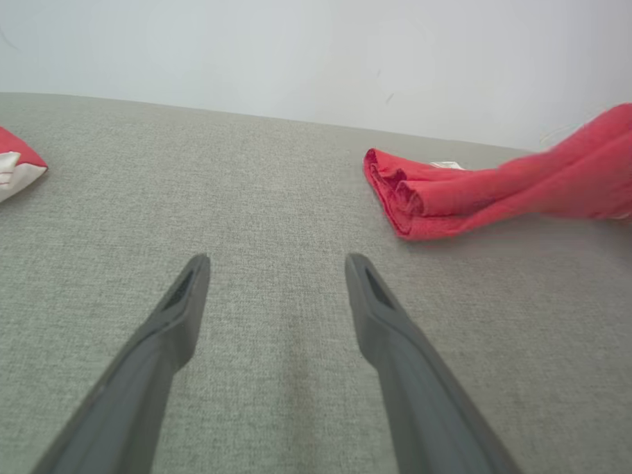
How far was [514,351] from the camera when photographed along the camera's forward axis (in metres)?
0.181

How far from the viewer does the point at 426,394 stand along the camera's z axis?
66 millimetres

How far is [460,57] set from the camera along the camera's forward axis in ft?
1.863

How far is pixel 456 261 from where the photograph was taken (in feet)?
0.728

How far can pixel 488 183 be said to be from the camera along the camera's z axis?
214 mm

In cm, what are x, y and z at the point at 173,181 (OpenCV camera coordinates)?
(-10.0, -3.9, 22.9)

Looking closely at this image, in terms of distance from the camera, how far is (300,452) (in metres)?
0.125

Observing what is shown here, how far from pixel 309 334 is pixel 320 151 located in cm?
19.4

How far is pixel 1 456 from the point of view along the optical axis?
99 mm

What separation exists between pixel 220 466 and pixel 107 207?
161 mm

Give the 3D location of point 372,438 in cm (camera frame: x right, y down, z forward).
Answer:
(2.3, 8.2, 13.4)

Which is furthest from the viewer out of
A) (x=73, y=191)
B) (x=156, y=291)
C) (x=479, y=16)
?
(x=479, y=16)

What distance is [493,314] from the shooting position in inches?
7.73

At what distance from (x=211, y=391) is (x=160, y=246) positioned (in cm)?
8.7

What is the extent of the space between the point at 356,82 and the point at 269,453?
55.5 centimetres

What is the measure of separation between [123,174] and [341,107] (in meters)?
0.431

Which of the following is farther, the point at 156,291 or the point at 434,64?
the point at 434,64

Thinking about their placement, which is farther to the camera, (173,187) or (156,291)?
(173,187)

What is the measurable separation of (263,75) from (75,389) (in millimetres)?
518

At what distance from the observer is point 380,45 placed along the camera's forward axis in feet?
1.767

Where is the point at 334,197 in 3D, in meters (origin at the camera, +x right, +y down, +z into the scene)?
(0.013, -0.028, 0.250)

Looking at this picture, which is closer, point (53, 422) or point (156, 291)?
point (53, 422)

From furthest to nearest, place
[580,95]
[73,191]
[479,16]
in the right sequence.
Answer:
[580,95] → [479,16] → [73,191]
